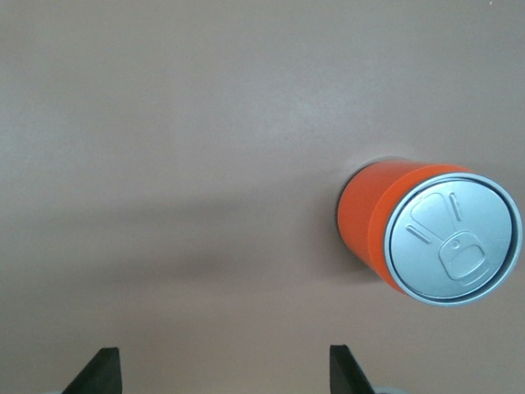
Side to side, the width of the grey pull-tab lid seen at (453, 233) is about 16.6 centimeters.
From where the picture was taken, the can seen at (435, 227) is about 42.1 centimeters away.
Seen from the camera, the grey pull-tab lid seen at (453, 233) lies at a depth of 42.3 centimeters.
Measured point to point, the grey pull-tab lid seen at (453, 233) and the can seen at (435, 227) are 2.4 centimeters apart.
